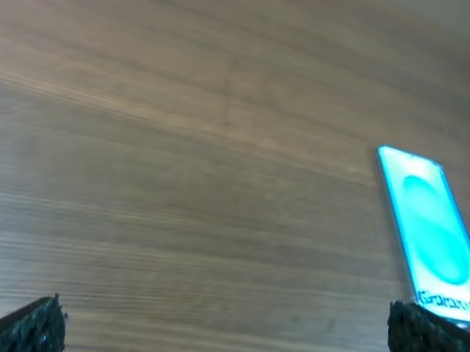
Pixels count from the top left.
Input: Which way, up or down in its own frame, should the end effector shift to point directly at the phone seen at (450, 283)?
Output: You'd move down.
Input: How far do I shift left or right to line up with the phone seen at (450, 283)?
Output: My estimate is 15 centimetres to the right.
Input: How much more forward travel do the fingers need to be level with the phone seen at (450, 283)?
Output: Around 12 centimetres forward.
